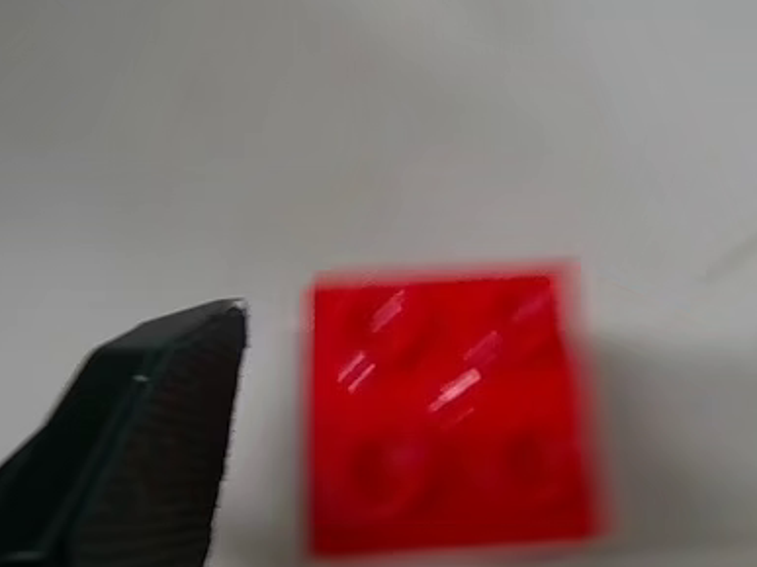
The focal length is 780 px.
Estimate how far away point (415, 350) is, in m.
0.089
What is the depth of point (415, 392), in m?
0.087
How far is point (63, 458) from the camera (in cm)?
6.3
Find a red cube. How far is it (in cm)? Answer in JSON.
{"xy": [448, 399], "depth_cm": 8.7}
